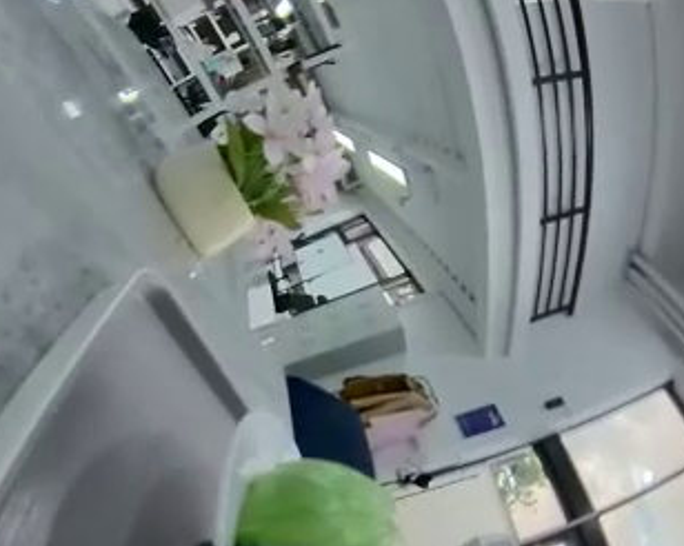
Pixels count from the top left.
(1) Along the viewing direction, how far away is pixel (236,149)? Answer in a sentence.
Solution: Relative to the camera, pixel (236,149) sits at a depth of 0.33 metres.
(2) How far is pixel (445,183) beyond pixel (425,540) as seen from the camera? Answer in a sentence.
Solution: The camera's distance to pixel (445,183) is greater than its distance to pixel (425,540) by 1.13 metres.
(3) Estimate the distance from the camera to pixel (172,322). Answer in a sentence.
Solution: From where the picture was taken, pixel (172,322) is about 0.20 metres away.
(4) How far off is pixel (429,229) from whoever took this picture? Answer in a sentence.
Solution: The camera's distance to pixel (429,229) comes out to 4.91 metres.
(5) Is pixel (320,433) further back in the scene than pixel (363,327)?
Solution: Nope.
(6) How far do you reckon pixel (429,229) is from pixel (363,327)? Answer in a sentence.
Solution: The direct distance between pixel (429,229) and pixel (363,327) works out to 1.64 metres.
